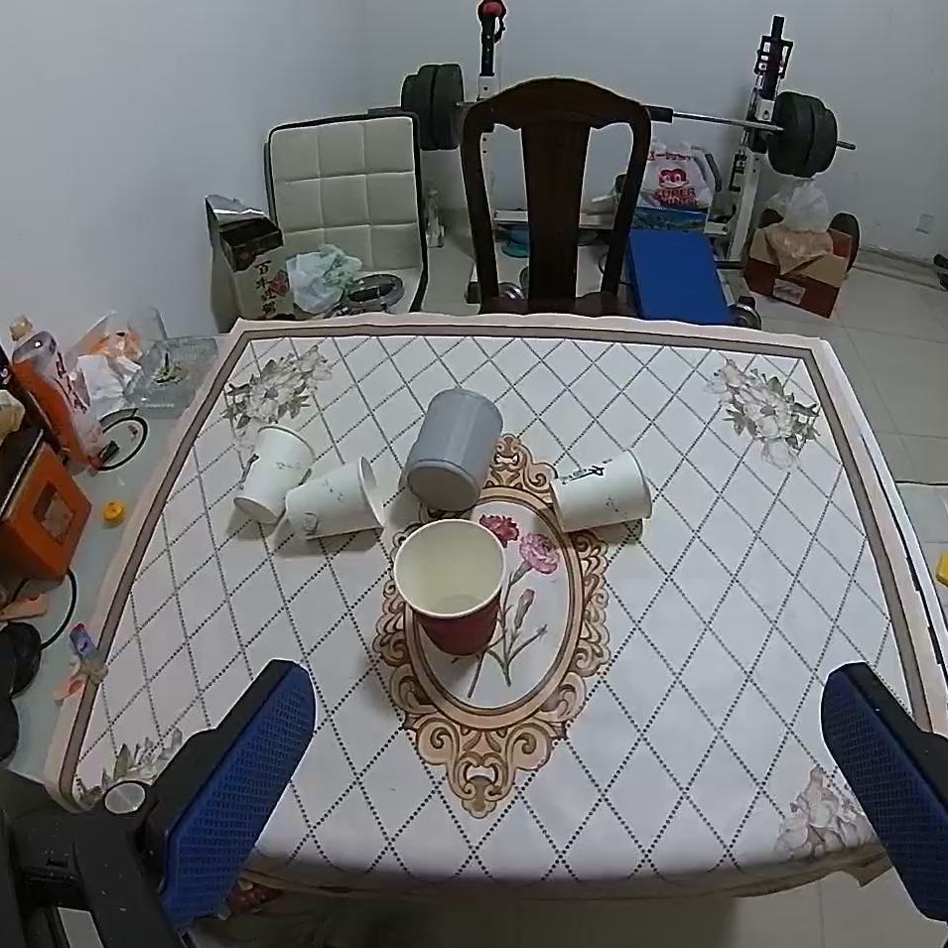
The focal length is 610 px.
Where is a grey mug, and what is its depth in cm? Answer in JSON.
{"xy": [455, 451], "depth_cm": 57.3}
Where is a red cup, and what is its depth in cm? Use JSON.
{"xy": [453, 588], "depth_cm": 45.4}
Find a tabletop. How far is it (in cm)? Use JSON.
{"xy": [671, 612], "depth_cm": 55.6}
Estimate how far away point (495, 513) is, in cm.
61.9
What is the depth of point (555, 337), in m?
0.810
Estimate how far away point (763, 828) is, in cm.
42.5
